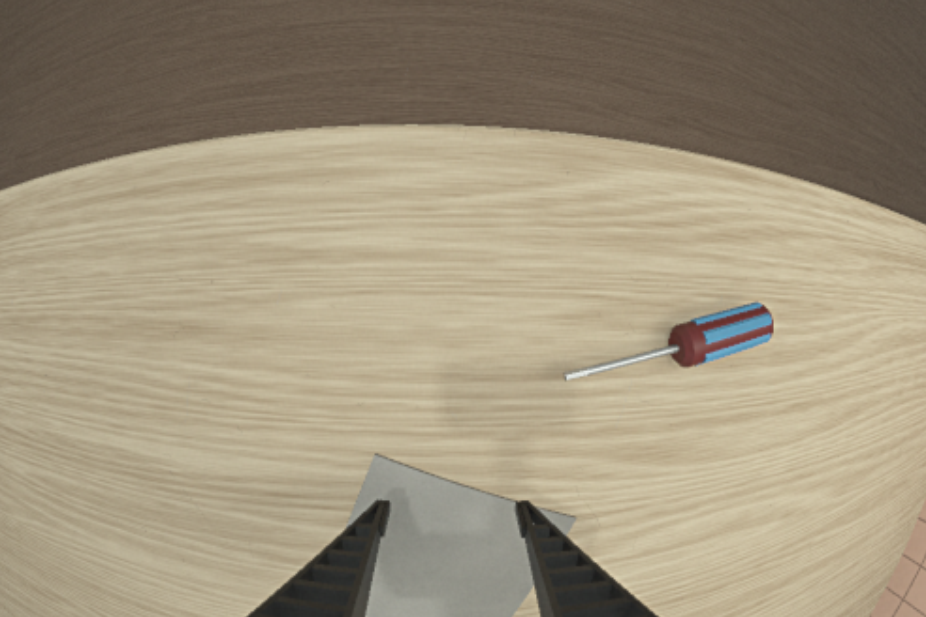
(1) Say which of the tile located at 447,553 and the screwdriver located at 701,339 is closer to the gripper's fingertips. Return JSON.
Solution: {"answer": "tile"}
(2) Give the lateral move that would center the gripper on point 605,488. (Unit: cm) Return JSON. Positive means right.
Solution: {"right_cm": 7.6}
(3) my fingertips and point 891,442, less than 20 centimeters apart? Return JSON.
Solution: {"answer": false}
(4) Lateral offset, tool tip to point 763,555? (Unit: cm) Return JSON. Use signs: + is right.
Solution: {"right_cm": 22.0}
(5) Along the approach direction, how far must the gripper still advance to reach point 605,488? (Unit: cm) Return JSON.
Solution: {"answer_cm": 3.2}
(6) Work out whether, in its camera frame, the gripper shifts up or down to point straight at point 763,555. Return JSON.
Solution: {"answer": "down"}
(7) How far ahead, along the approach direction, is point 763,555 from the gripper fingers? (Unit: cm) Return JSON.
Solution: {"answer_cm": 3.4}
